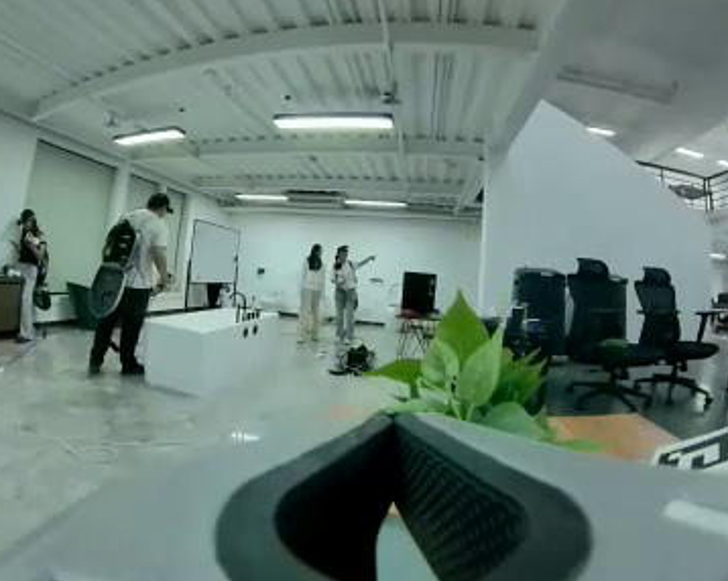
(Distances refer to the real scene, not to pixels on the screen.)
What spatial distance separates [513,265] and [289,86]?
10.120 feet

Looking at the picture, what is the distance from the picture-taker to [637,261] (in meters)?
3.238

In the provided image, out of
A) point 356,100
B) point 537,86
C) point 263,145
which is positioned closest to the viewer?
point 537,86

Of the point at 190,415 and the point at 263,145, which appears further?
the point at 263,145

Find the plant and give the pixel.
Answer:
[474, 376]

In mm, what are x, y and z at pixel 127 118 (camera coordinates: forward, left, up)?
(3170, 3152, 2170)

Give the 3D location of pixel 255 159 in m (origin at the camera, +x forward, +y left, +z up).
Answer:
(4.357, 1.688, 1.978)

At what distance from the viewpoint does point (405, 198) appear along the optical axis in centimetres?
465.6

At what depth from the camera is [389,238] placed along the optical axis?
15.841 feet

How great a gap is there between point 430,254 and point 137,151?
16.344 ft

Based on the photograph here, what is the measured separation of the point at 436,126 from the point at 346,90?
45.94 inches

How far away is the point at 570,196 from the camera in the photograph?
3275mm

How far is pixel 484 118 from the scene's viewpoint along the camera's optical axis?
9.344 ft

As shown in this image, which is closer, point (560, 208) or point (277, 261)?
point (560, 208)

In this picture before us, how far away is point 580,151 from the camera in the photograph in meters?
3.274

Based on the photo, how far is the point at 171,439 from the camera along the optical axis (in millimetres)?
1873

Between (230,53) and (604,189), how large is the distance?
4.497 m

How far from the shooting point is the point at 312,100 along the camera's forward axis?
9.425 ft
